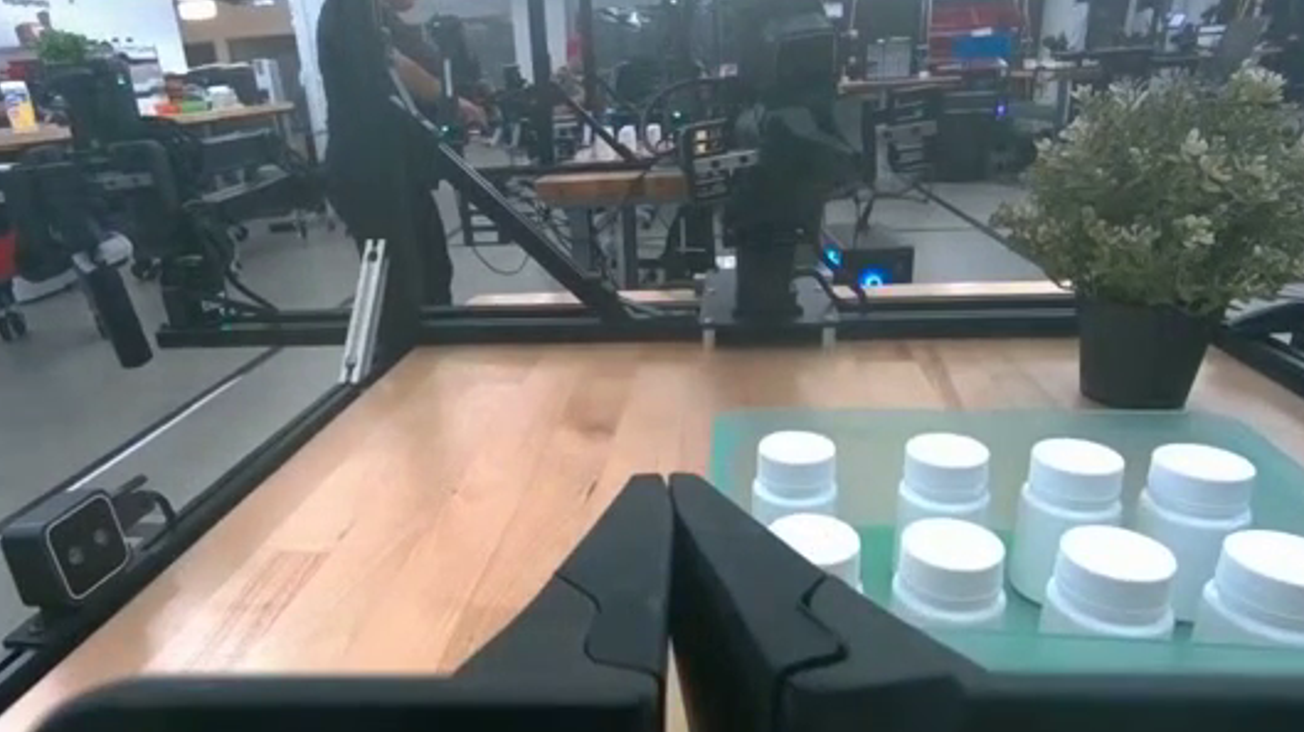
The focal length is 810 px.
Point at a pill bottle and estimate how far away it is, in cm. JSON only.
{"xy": [1283, 585], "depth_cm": 26.4}
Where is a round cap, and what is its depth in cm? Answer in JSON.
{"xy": [950, 560], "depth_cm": 28.4}
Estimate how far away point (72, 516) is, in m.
0.404
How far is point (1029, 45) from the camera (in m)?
4.178
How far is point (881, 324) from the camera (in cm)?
73.2
